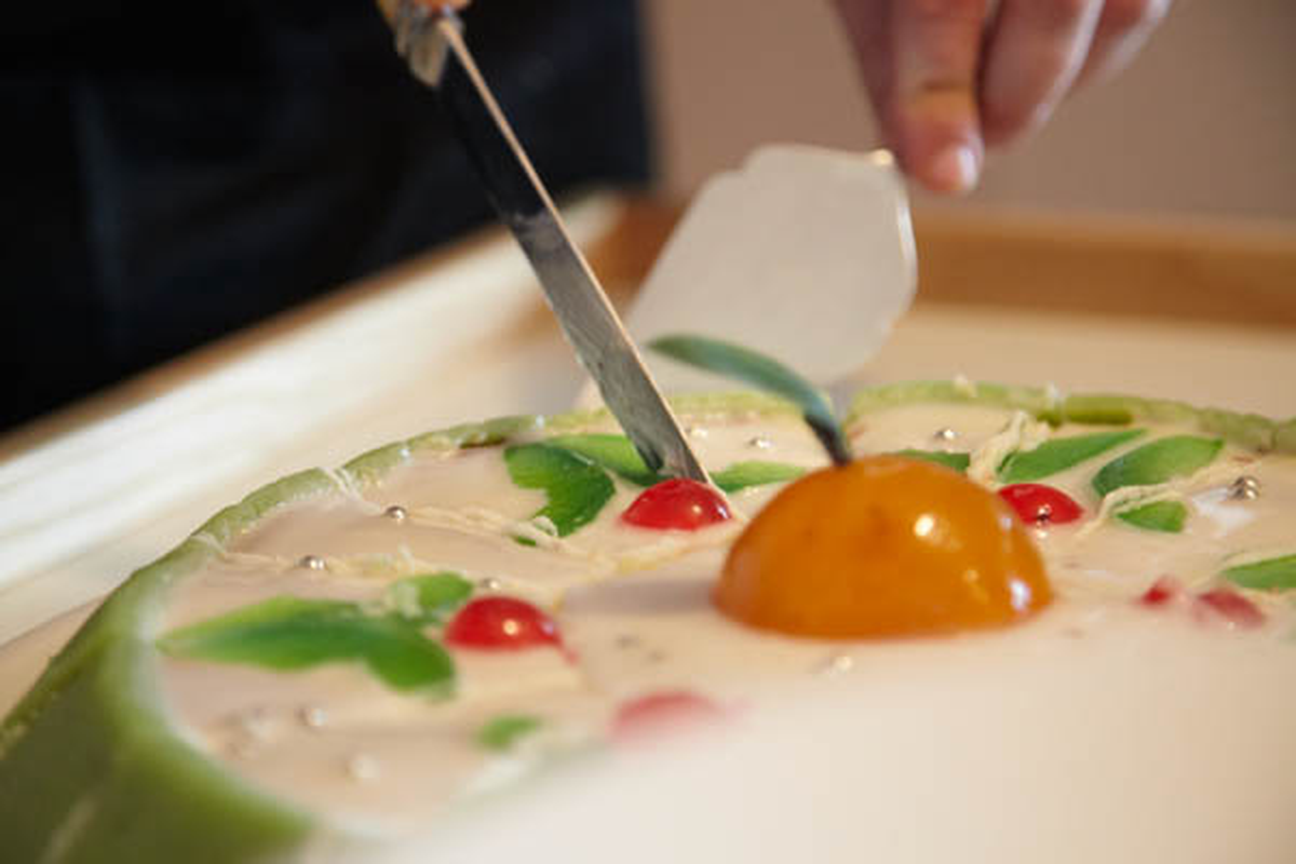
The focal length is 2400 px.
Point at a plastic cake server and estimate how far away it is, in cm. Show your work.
Position in the image: (787, 264)
Edge pixels: (629, 329), (908, 212)
Apparent size = √((908 − 629)² + (329 − 212)²) = 303 px
Actual size ≈ 7.7 cm
Distance = focal length × actual size ÷ apparent size = 2400 × 7.7 ÷ 303 = 61.0 cm
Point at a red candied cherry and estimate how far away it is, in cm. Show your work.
Position in the image: (662, 713)
Edge pixels: (612, 724), (722, 709)
Apparent size = √((722 − 612)² + (724 − 709)²) = 111 px
Actual size ≈ 1.7 cm
Distance = focal length × actual size ÷ apparent size = 2400 × 1.7 ÷ 111 = 36.8 cm
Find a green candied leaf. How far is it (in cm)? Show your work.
Position in the image: (316, 642)
Edge pixels: (163, 636), (448, 655)
Apparent size = √((448 − 163)² + (655 − 636)²) = 286 px
Actual size ≈ 4.6 cm
Distance = focal length × actual size ÷ apparent size = 2400 × 4.6 ÷ 286 = 38.6 cm
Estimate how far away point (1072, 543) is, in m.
0.426
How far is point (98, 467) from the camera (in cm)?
58.6
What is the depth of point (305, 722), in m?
0.366
